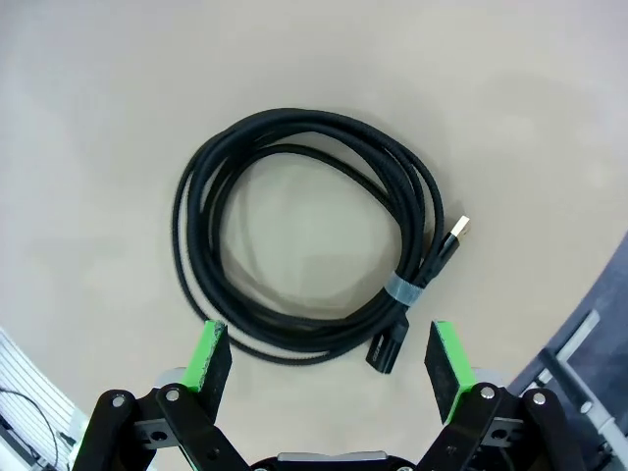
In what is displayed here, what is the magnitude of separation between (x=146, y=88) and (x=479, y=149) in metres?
0.194

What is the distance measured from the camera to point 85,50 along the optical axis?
0.179 m

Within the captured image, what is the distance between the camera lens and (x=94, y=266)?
0.212 metres

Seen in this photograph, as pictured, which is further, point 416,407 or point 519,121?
point 416,407

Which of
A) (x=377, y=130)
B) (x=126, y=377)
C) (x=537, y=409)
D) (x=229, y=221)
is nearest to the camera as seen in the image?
(x=537, y=409)

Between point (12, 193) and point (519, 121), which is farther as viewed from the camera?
point (12, 193)

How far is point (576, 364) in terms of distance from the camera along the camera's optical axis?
110.0 centimetres

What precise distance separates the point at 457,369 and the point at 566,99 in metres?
0.168

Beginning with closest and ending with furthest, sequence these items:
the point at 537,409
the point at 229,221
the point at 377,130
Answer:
the point at 537,409 < the point at 377,130 < the point at 229,221

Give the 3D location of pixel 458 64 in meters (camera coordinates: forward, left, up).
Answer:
(0.162, -0.077, 0.095)

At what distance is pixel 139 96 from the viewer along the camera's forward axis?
0.183 metres

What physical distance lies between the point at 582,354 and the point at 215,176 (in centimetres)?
152.8

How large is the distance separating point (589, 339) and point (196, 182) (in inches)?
59.67

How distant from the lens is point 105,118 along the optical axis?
18.8 cm

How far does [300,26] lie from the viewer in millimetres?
166

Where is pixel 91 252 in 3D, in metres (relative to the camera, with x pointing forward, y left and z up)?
(0.210, 0.154, -0.007)

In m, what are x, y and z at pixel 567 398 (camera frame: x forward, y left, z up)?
(0.933, -0.888, -0.549)

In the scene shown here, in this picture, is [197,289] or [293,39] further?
[197,289]

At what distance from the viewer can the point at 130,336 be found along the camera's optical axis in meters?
0.221

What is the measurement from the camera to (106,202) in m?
0.201

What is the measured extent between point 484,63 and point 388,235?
11.1 centimetres

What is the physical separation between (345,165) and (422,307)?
0.295 feet

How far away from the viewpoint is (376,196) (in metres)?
0.179
